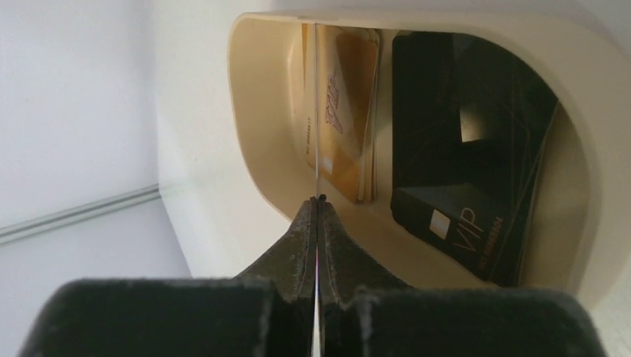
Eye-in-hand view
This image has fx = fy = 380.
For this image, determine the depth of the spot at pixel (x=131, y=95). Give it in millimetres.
~634 mm.
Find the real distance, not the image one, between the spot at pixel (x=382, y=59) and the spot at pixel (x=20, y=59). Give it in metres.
~0.535 m.
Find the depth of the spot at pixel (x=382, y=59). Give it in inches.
~6.4 in.
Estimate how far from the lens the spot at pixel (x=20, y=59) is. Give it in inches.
~19.2 in.
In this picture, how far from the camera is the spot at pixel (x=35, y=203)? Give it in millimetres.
~775 mm.
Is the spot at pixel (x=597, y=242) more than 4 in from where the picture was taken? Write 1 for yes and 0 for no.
0
